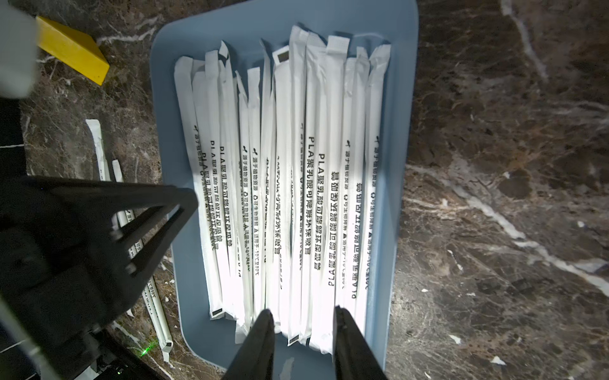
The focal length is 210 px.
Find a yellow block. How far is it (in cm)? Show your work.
Position in the image: (72, 49)
Endpoints: (62, 62), (81, 32)
Apparent span = √((81 − 62)² + (62 − 32)²) = 36 px
Actual span ≈ 3.8 cm
Depth = focal length × actual span ÷ apparent span = 210 × 3.8 ÷ 36 = 22.2 cm
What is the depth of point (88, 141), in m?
0.281
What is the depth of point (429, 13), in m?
0.135
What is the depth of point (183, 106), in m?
0.181
